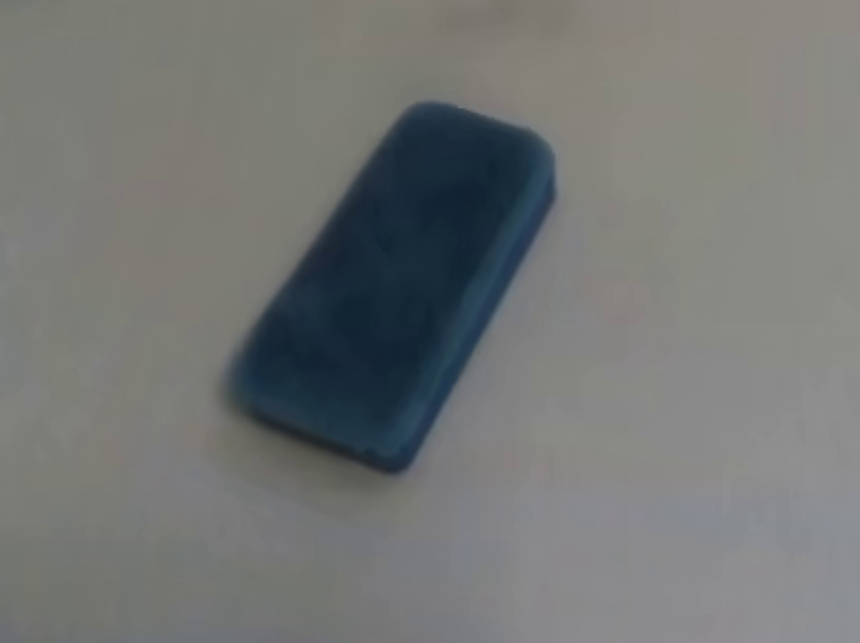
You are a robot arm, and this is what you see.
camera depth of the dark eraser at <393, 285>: 40 cm.
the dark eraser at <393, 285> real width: 6 cm.
